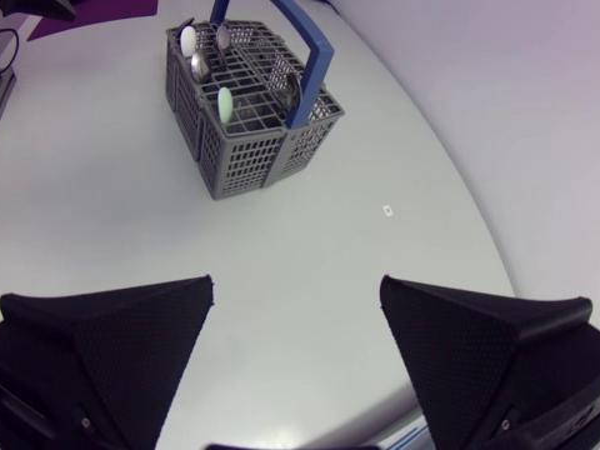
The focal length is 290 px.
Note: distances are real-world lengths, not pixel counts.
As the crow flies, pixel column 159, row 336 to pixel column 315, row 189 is 34.4cm.
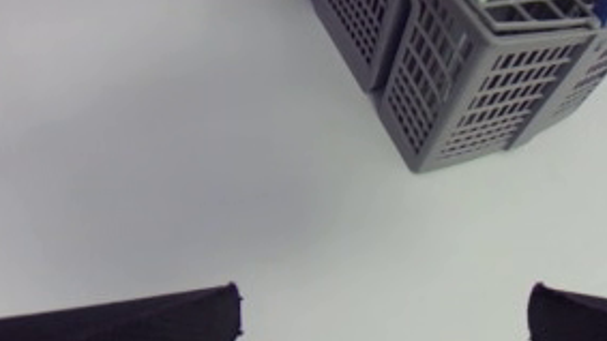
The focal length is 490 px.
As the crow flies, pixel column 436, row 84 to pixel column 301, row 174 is 9.2cm.
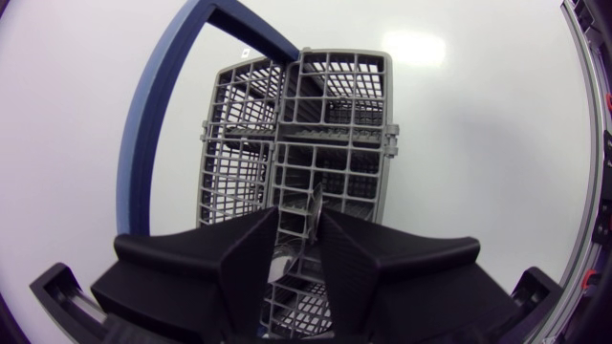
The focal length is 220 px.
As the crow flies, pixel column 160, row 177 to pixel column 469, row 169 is 53.1cm.
